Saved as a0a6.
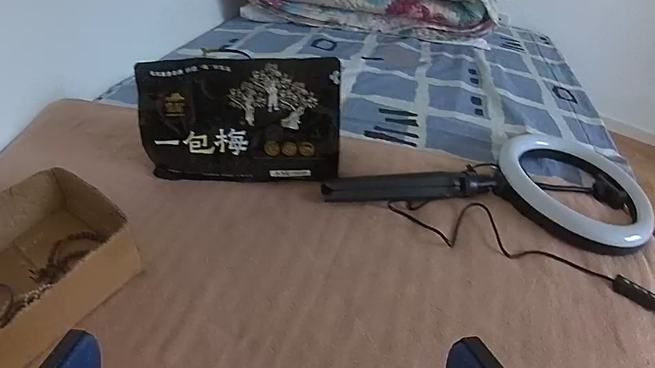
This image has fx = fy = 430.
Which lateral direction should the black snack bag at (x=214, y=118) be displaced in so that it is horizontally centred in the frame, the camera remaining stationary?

right

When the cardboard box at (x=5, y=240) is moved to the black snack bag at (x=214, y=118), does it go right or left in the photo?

right

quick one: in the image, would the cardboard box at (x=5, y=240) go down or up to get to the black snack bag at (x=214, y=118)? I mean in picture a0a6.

up

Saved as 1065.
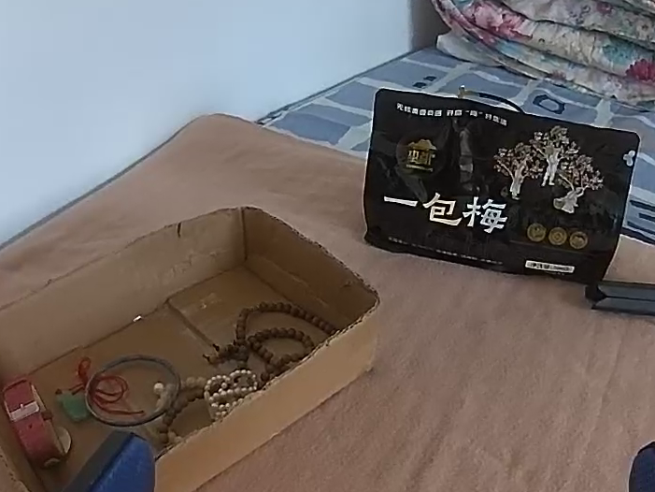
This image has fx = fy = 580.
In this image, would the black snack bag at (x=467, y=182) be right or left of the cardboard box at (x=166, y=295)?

right

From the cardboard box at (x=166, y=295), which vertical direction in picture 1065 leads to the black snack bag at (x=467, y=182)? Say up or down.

up

